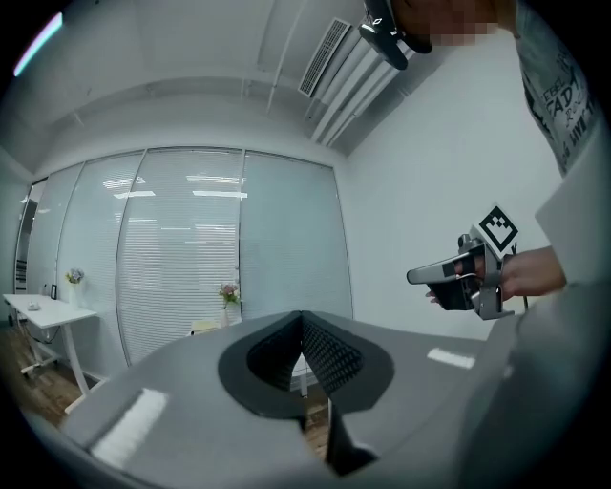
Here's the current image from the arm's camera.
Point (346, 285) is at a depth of 1442 millimetres.
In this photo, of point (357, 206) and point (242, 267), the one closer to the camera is point (242, 267).
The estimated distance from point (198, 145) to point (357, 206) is 1959 millimetres.
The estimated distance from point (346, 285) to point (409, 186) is 1172 millimetres.
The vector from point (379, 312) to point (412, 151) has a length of 1685 millimetres.
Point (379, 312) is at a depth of 1301 millimetres.
